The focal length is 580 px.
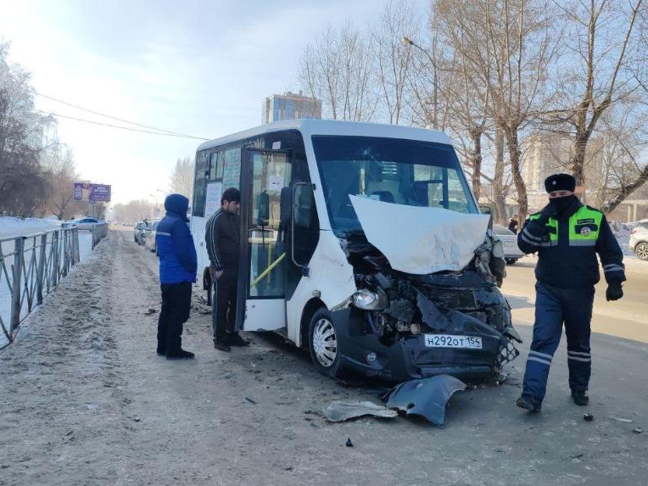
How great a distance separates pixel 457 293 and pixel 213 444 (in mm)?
2452

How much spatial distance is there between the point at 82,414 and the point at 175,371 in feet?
4.78

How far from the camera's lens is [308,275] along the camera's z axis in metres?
5.84

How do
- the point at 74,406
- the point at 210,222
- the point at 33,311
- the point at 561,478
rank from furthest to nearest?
the point at 33,311, the point at 210,222, the point at 74,406, the point at 561,478

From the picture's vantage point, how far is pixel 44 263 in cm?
944

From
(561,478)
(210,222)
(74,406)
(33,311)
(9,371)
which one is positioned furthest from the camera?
(33,311)

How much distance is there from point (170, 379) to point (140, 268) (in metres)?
12.8

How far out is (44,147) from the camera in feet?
192

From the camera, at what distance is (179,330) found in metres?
6.34

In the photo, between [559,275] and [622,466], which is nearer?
[622,466]

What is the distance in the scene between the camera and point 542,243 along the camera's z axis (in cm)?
476

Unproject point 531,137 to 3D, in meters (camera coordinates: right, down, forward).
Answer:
(9.04, -4.59, 24.78)

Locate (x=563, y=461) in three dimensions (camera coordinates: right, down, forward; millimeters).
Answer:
(1568, 1432, 3711)

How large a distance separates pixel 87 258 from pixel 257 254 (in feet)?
51.6

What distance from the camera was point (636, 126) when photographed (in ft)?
72.1

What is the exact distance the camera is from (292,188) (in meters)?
5.82

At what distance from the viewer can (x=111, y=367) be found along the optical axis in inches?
232

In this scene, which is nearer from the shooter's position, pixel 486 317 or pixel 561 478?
pixel 561 478

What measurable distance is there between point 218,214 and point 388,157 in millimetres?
2117

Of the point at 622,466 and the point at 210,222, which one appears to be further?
the point at 210,222

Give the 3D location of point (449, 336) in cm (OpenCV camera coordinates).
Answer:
(108, 80, 490)

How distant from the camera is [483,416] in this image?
15.0 feet

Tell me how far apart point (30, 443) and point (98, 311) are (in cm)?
540
